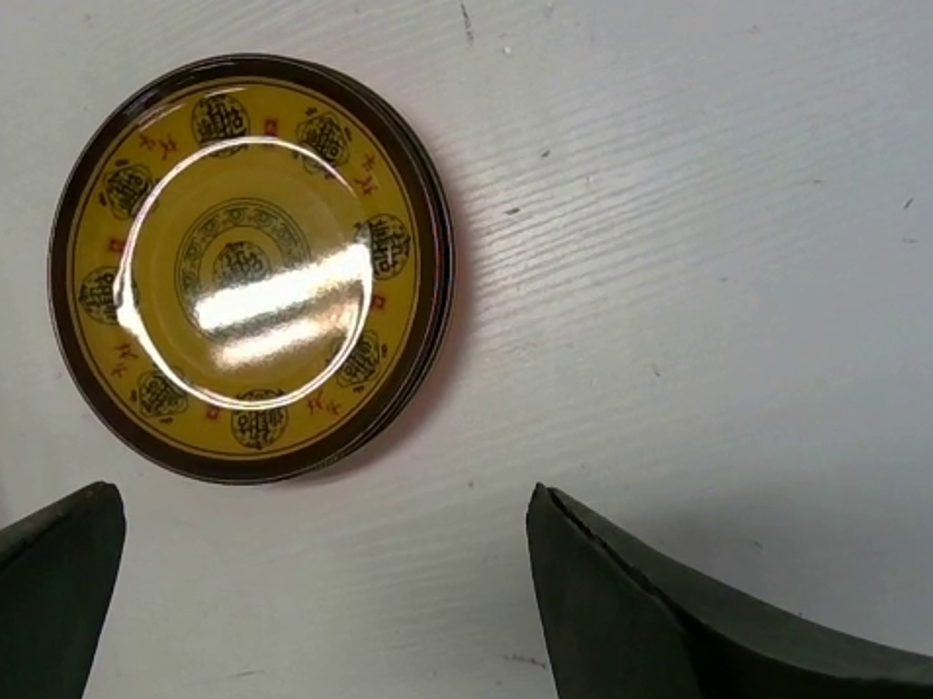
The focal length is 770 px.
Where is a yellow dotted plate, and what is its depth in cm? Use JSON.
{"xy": [253, 230], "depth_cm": 28.5}
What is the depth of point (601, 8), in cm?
25.7
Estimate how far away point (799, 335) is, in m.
0.245
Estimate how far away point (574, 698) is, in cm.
12.3
